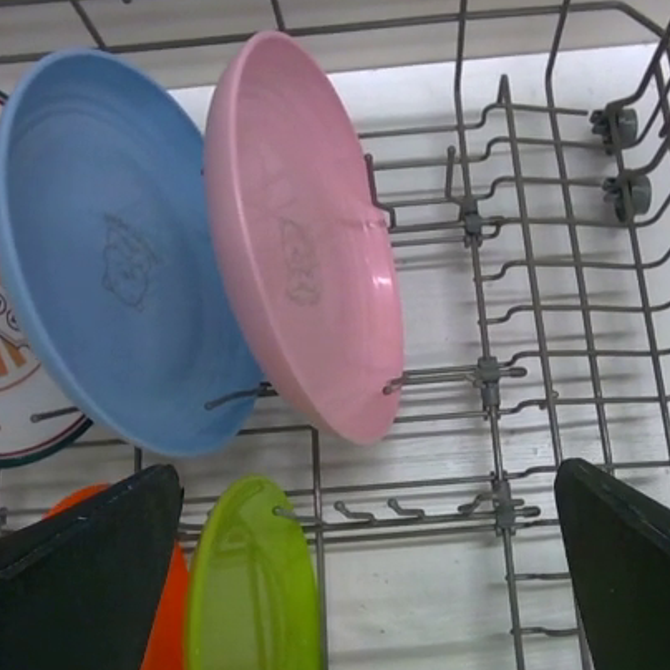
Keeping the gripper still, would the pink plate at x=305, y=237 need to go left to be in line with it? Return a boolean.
False
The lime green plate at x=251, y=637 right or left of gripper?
Left
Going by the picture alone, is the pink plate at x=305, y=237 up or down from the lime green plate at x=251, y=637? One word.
Up
